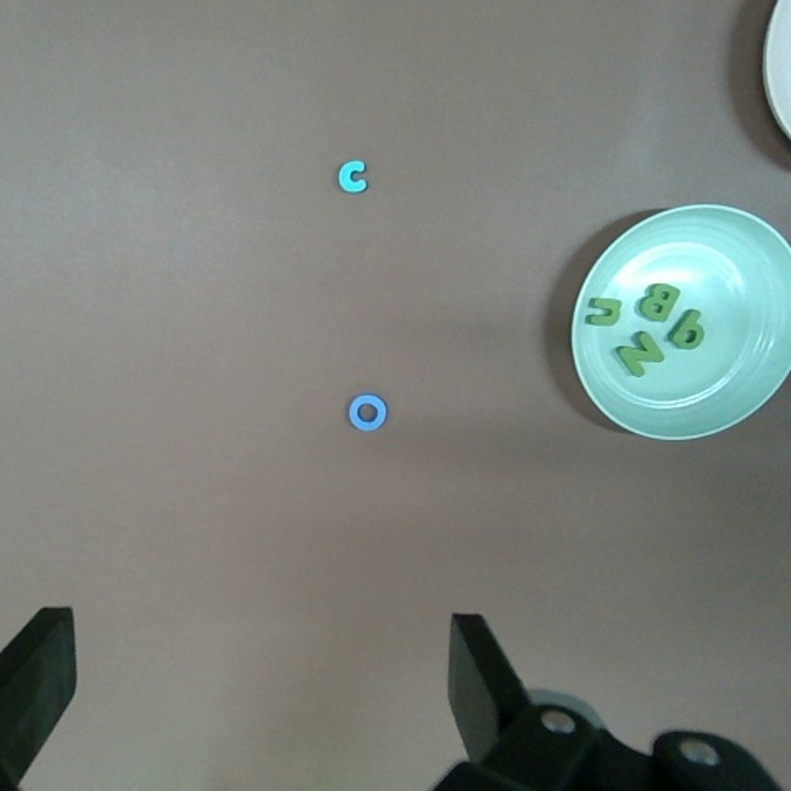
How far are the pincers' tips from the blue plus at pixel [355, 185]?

About 44.4cm.

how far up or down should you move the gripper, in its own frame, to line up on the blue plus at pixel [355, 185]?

Up by 21.0cm.

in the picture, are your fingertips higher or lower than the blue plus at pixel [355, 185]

Lower.

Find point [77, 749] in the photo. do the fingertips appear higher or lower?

Higher.

